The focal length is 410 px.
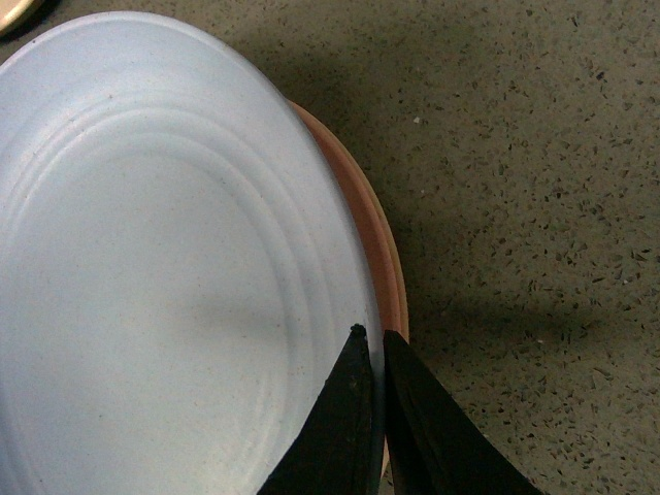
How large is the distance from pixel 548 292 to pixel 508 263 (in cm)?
1.7

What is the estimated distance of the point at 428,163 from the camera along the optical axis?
167mm

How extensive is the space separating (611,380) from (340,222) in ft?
0.362

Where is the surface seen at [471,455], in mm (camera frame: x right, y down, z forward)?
(22, 31, 63)

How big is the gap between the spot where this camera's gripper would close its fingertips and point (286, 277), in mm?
38

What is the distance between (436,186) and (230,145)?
0.082 metres

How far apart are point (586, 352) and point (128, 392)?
6.38 inches

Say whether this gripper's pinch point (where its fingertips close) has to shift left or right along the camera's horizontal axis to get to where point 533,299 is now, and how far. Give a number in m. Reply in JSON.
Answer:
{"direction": "right", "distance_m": 0.066}

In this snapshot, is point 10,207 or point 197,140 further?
point 10,207

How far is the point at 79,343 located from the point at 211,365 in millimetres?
60

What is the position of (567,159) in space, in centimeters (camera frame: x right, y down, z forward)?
(8.6, -3.4, 14.7)

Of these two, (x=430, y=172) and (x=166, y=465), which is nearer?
(x=166, y=465)

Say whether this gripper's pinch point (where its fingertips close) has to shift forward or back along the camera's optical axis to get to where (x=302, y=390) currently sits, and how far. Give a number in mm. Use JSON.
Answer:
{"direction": "forward", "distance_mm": 24}

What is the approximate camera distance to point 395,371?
8.2 centimetres

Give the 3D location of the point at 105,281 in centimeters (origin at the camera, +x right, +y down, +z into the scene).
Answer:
(-8.4, 1.1, 15.3)

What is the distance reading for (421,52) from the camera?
17.5 cm

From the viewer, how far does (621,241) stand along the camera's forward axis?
0.139 m

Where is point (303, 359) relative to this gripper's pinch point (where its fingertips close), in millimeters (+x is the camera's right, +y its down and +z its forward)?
(-16, 10, 25)

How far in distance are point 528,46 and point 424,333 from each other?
11.8 centimetres

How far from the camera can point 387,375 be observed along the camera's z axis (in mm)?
83

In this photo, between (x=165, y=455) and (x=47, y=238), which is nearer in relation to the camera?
(x=165, y=455)

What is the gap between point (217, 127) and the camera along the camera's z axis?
0.136 metres

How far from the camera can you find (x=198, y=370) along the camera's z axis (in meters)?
0.138

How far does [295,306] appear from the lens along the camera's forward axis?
5.01 inches

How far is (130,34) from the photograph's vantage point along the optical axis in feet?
0.430
